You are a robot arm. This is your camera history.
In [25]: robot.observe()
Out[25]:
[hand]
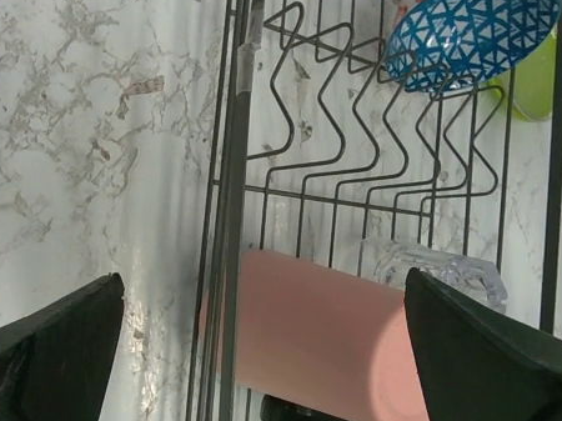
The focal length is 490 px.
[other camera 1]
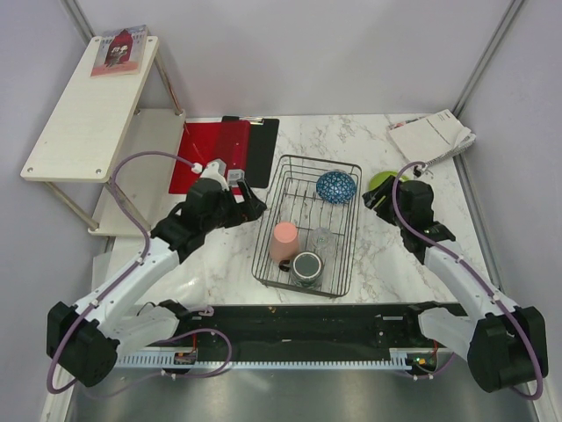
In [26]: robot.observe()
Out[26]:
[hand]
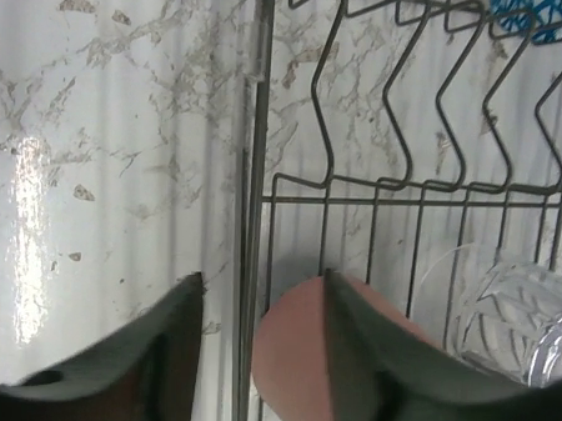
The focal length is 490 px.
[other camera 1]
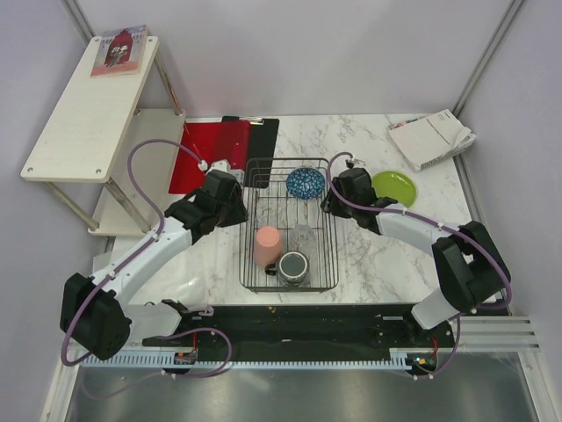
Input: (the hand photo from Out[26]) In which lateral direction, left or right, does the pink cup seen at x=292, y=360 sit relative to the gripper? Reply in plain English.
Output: The answer is right.
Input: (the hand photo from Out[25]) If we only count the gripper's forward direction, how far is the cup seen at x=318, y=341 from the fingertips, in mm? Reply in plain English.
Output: The cup seen at x=318, y=341: 21 mm.
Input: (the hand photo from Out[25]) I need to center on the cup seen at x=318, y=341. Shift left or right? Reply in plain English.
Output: The cup seen at x=318, y=341? right.
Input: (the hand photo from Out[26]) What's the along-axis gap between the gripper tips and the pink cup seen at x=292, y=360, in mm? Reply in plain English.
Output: 18 mm or so.
